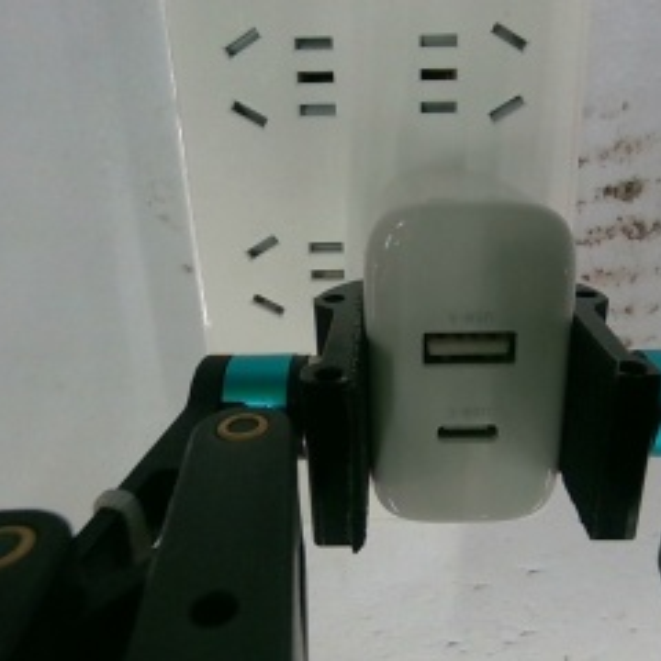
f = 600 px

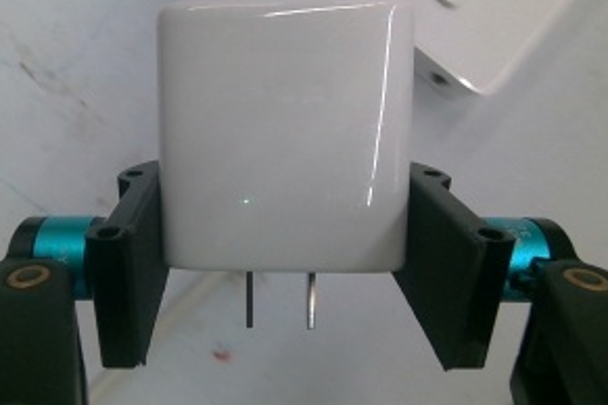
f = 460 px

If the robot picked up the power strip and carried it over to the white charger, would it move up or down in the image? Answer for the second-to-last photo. down
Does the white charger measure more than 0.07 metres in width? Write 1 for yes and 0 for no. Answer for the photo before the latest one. 0
